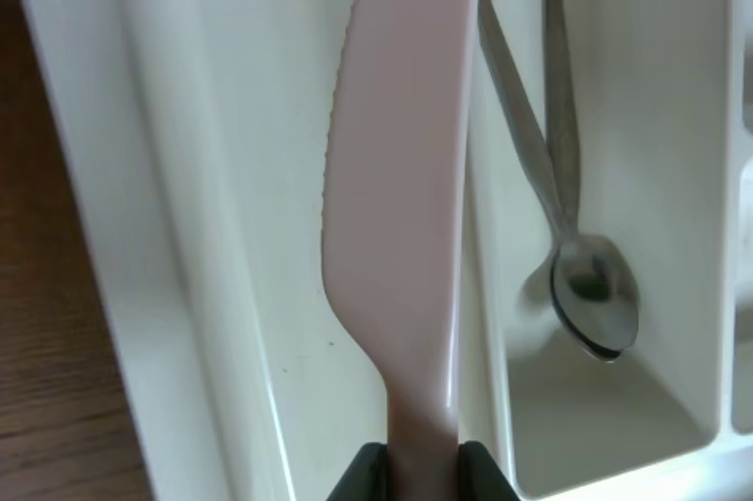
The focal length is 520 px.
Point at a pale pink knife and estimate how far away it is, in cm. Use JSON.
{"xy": [397, 137], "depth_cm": 8.0}
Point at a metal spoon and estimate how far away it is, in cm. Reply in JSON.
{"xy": [594, 293], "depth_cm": 19.6}
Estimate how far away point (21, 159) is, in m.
0.146
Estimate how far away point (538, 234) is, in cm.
19.6
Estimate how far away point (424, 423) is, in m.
0.088
